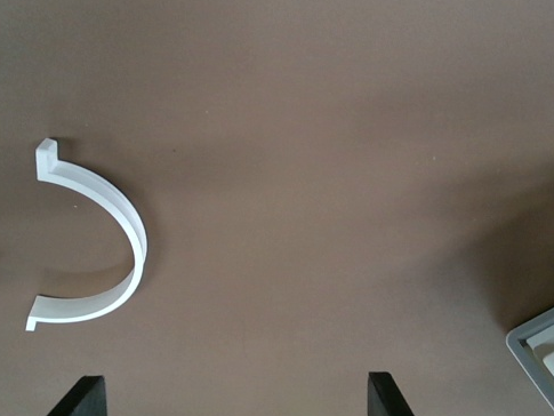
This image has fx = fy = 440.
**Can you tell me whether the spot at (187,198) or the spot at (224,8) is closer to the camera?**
the spot at (224,8)

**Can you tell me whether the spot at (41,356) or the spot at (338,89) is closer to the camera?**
the spot at (338,89)

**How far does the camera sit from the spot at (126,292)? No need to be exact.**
about 16 inches

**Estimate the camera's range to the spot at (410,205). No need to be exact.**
about 16 inches

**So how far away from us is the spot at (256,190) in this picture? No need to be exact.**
about 15 inches

